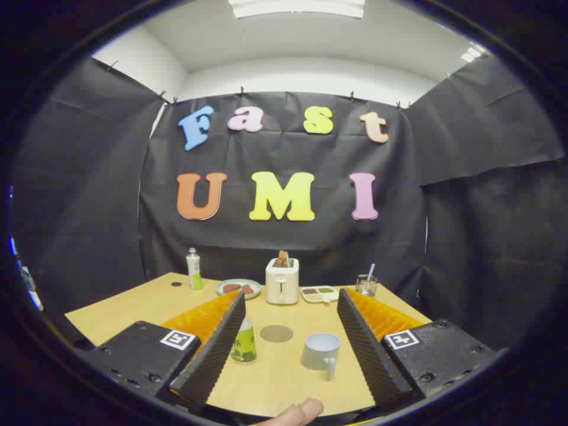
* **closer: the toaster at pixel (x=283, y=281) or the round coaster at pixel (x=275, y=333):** round coaster
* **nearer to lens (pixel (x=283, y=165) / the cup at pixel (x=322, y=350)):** cup at pixel (x=322, y=350)
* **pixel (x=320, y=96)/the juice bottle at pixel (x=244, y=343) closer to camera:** juice bottle at pixel (x=244, y=343)
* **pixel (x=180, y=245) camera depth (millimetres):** 964
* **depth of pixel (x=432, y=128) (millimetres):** 798
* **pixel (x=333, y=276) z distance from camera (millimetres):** 966
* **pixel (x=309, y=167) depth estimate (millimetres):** 1043
